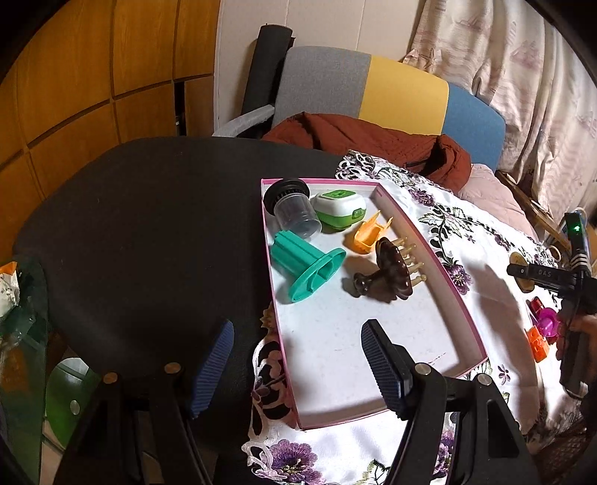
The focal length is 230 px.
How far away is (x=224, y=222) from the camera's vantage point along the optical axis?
0.276 m

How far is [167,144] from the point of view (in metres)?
0.464

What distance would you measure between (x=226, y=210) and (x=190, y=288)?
0.419ft

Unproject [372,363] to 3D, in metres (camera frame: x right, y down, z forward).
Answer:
(0.035, 0.048, 0.094)

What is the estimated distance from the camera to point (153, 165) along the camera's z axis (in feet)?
1.254

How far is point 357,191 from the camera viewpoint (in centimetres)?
33.8

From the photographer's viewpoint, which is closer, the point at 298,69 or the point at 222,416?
the point at 222,416

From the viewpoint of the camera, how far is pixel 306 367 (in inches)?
6.56

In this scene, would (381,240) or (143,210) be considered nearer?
(381,240)

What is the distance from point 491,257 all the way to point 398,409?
41.1 cm

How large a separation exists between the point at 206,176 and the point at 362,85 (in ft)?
2.685

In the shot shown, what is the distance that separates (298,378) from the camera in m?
0.160

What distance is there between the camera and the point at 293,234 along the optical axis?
8.70 inches

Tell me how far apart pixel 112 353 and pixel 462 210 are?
0.635 metres

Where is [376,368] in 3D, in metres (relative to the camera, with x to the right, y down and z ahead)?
(0.035, 0.048, 0.090)

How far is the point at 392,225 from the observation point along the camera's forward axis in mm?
304

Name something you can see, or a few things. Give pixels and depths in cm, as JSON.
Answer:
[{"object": "teal spool", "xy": [306, 267], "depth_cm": 19.8}, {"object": "orange clip", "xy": [368, 233], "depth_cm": 25.8}, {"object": "dark tabletop", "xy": [149, 224], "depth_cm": 26.1}, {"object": "pink tray", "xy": [373, 348], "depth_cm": 9.5}, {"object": "rust jacket", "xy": [373, 142], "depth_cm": 67.4}, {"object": "black lid", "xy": [278, 193], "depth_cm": 25.1}]

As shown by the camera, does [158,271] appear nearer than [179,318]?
No
